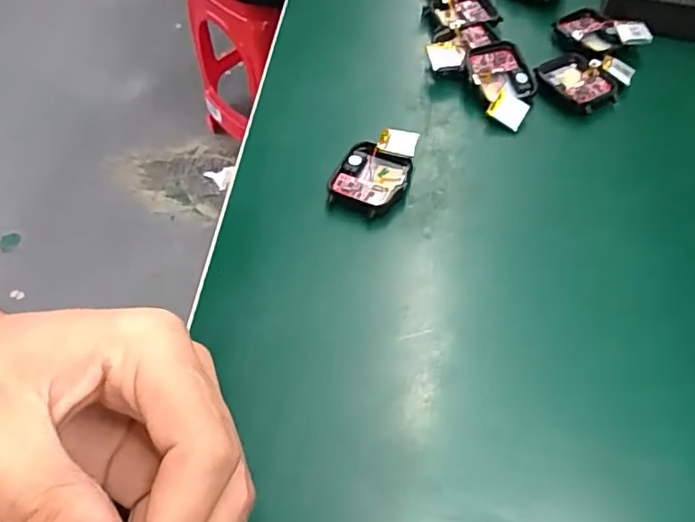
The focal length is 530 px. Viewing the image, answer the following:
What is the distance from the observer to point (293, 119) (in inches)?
13.22

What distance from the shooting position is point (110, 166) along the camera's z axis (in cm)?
127.3

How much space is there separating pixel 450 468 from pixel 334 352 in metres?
0.071

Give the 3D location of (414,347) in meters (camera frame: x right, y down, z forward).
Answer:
(0.030, 0.039, 0.237)

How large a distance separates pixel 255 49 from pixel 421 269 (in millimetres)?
868

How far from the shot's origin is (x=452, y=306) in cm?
24.9

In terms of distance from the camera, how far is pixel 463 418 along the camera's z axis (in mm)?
220

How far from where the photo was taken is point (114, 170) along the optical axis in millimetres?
1276

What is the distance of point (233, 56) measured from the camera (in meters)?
1.266

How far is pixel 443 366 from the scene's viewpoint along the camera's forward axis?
9.15 inches

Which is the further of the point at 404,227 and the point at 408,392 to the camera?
the point at 404,227

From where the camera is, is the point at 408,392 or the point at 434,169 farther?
the point at 434,169

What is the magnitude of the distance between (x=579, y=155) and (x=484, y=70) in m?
0.079

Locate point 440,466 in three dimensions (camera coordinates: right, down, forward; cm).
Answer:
(3.7, 8.2, 20.8)

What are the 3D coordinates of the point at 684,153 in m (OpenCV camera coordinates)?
(0.198, -0.063, 0.303)

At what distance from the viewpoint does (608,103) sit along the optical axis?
32.1 cm

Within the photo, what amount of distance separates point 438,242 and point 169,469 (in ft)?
0.585

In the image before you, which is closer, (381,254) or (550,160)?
(381,254)

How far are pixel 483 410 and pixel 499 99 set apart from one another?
186 mm

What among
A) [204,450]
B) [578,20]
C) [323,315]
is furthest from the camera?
[578,20]

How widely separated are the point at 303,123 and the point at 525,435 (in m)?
0.222

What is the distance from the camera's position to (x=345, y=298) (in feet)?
0.842

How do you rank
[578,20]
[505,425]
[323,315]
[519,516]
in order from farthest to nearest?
[578,20] > [323,315] > [505,425] > [519,516]
